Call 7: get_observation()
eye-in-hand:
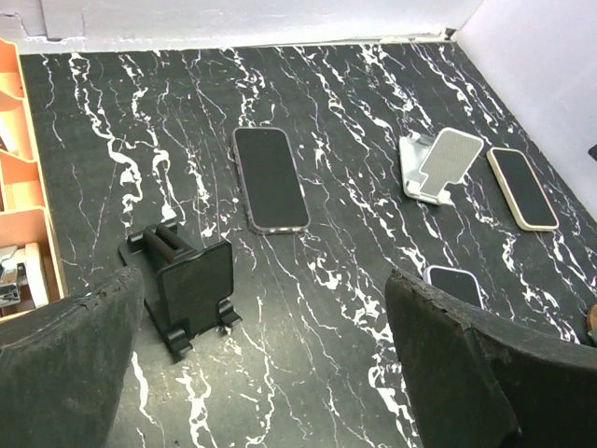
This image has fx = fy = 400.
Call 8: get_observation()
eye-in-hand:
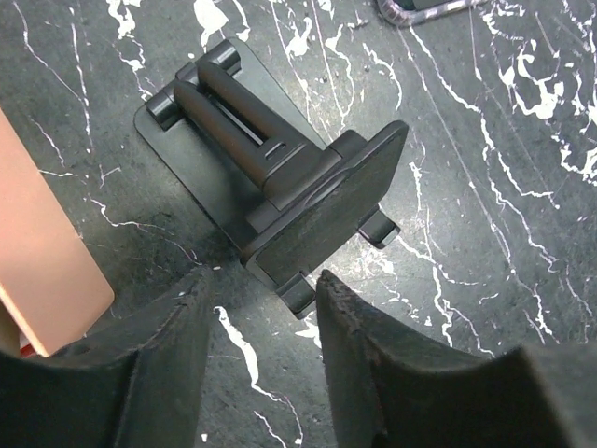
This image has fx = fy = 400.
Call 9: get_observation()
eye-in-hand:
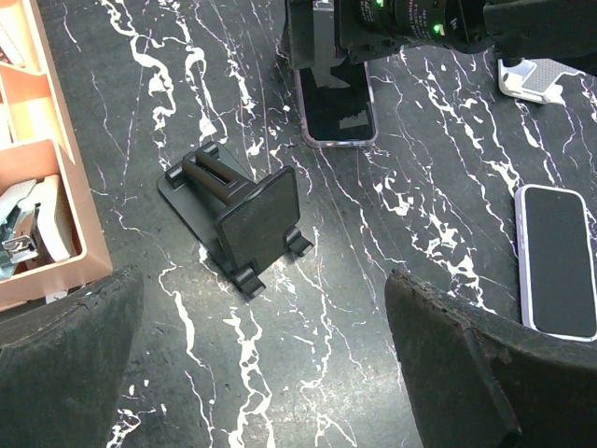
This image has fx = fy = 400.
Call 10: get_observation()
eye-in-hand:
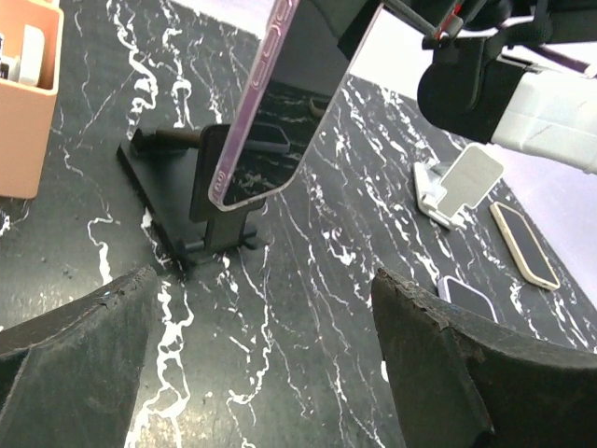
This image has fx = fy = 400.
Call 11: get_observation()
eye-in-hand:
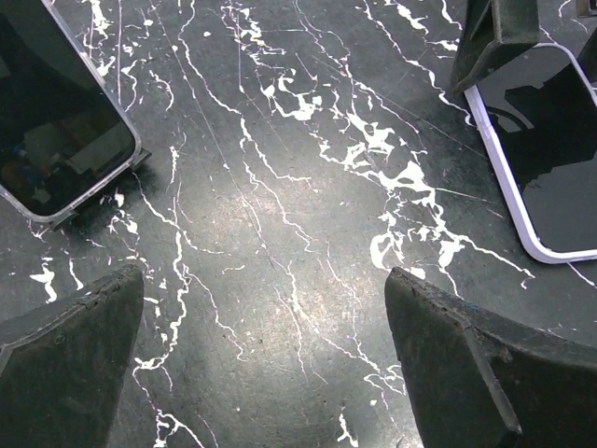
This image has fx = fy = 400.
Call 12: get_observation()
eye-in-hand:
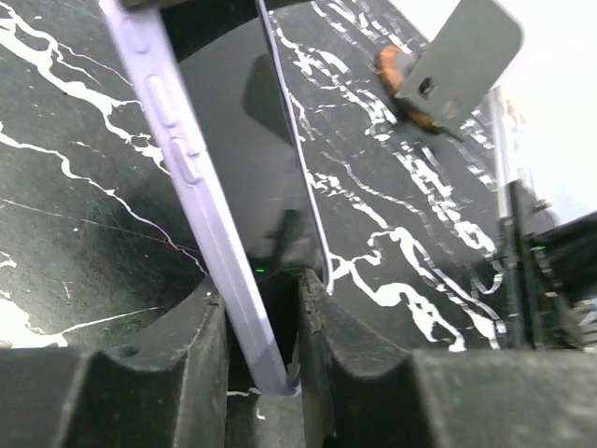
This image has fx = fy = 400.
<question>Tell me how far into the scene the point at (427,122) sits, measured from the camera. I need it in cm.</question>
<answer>34.9 centimetres.</answer>
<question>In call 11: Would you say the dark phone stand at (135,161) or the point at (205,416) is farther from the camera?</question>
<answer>The dark phone stand at (135,161).</answer>
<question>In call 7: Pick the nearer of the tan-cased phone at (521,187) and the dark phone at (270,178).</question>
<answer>The nearer one is the dark phone.</answer>
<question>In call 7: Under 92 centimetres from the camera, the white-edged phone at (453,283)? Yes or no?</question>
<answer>Yes.</answer>
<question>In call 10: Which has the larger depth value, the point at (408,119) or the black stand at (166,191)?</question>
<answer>My answer is the point at (408,119).</answer>
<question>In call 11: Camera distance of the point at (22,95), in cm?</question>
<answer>It's roughly 18.0 centimetres from the lens.</answer>
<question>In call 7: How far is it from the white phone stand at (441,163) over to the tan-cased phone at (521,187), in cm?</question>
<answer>Close to 20.5 centimetres.</answer>
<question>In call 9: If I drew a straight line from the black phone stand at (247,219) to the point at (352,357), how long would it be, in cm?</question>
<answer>Close to 16.3 centimetres.</answer>
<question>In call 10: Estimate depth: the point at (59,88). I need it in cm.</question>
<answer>32.0 centimetres or so.</answer>
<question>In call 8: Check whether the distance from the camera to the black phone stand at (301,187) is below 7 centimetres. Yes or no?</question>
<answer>No.</answer>
